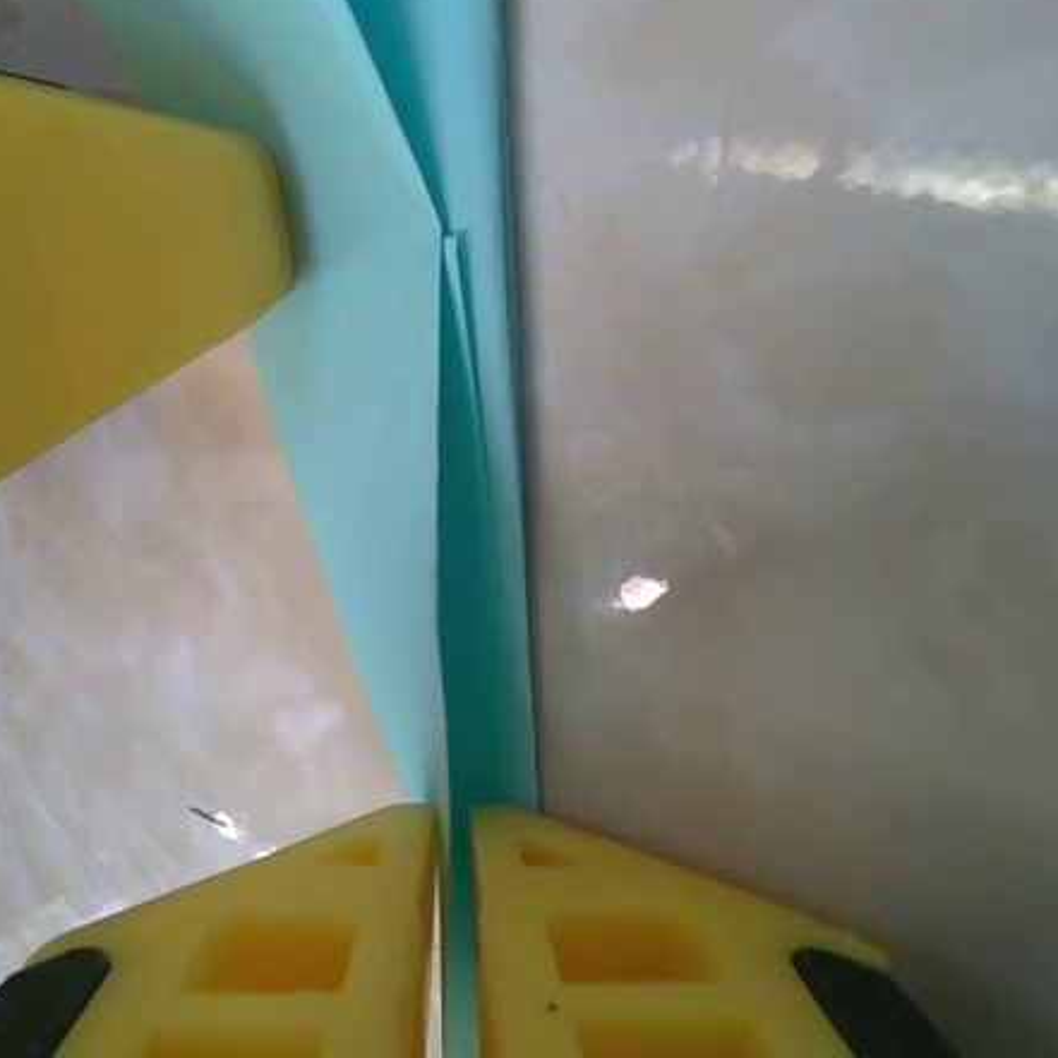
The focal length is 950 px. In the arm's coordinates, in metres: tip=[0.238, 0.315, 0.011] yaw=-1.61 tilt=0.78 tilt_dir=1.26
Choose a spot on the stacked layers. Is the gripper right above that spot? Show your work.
Stacked layers: pixel (404, 363)
Where the gripper would land: (473, 837)
Offset right in the image: about -0.004 m
Offset up in the image: about 0.048 m
Image right, in the arm's axes = (cos(yaw), sin(yaw)) = (cos(-1.61), sin(-1.61)) = (-0.039, -0.999)
Image up, in the arm's axes = (-sin(yaw), cos(yaw)) = (0.999, -0.039)
Move = offset right * image right + offset up * image up = -0.004 * (-0.039, -0.999) + 0.048 * (0.999, -0.039) = (0.048, 0.002) m
New position = tip + move = (0.238, 0.315) + (0.048, 0.002) = (0.286, 0.317) m
Length of the move = sqrt(0.048^2 + 0.002^2) = 0.048 m
Lined up (within 0.02 m)? 0.048 >= 0.02, so no
